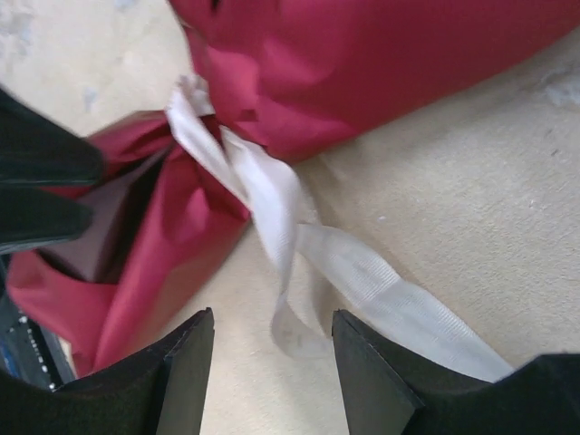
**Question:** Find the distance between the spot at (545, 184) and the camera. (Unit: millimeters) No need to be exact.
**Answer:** Looks like 130 millimeters.

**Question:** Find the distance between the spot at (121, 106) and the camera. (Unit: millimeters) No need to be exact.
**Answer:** Looks like 252 millimeters.

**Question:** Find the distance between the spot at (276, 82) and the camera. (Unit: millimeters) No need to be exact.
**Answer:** Looks like 123 millimeters.

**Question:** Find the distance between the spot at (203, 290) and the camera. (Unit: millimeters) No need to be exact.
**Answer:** Looks like 224 millimeters.

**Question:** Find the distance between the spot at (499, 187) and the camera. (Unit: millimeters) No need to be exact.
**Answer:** Looks like 137 millimeters.

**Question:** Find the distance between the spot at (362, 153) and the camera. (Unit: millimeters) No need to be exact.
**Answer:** Looks like 164 millimeters.

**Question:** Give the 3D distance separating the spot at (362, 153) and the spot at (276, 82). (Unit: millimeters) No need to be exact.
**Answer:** My estimate is 55 millimeters.

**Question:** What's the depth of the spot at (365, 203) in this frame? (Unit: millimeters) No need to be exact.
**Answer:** I'd say 165 millimeters.

